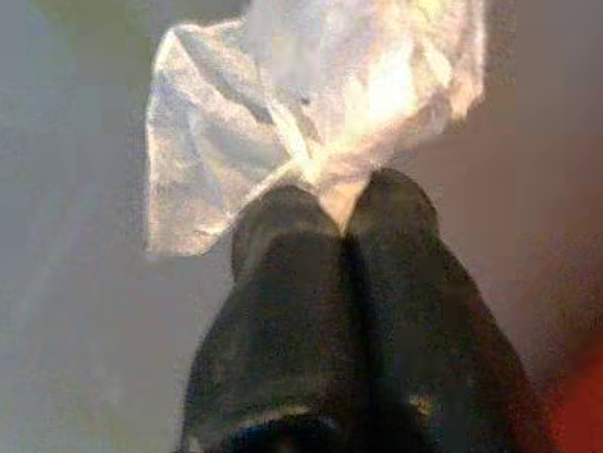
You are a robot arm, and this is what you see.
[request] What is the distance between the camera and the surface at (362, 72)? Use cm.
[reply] Estimated at 8.6 cm.
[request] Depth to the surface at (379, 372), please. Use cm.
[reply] Roughly 5.9 cm from the viewpoint.
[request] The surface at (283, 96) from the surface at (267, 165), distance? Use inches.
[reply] roughly 0.5 in
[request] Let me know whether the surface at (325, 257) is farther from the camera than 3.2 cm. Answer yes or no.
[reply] Yes
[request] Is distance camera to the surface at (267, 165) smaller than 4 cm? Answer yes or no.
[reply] No
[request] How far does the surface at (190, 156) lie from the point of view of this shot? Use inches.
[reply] I'd estimate 4.7 in.
